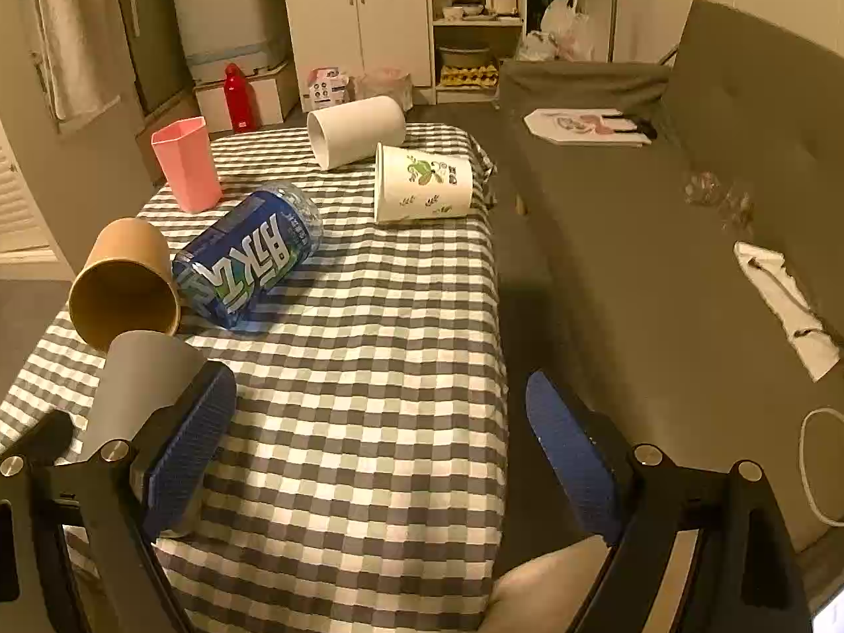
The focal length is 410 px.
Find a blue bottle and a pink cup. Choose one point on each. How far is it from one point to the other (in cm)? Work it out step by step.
Blue bottle: pixel (270, 231), depth: about 28.6 cm
Pink cup: pixel (182, 144), depth: about 36.7 cm
Difference in the image plane: about 15.5 cm
Depth difference = 36.7 - 28.6 = 8.1 cm
Straight-line distance = sqrt(difference in the image plane^2 + depth difference^2) = sqrt(15.5^2 + 8.1^2) = 17.5 cm
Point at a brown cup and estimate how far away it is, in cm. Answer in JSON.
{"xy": [124, 290], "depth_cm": 30.7}
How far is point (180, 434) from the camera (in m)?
0.08
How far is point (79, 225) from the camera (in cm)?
114.0
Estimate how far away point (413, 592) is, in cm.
14.3
